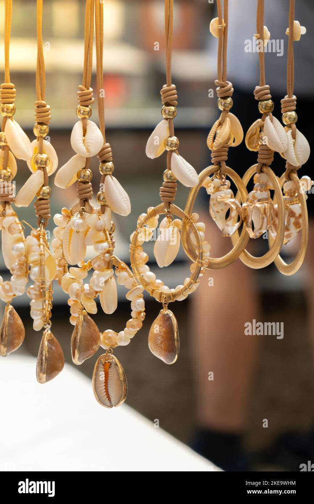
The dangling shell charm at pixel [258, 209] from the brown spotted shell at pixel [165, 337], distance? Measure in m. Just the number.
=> 0.07
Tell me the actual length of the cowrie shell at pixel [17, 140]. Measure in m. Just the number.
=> 0.02
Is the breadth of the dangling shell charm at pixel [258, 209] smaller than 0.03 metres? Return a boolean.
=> True
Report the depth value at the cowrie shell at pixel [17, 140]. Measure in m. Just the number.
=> 0.34
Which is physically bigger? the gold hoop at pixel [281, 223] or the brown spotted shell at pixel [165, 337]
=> gold hoop
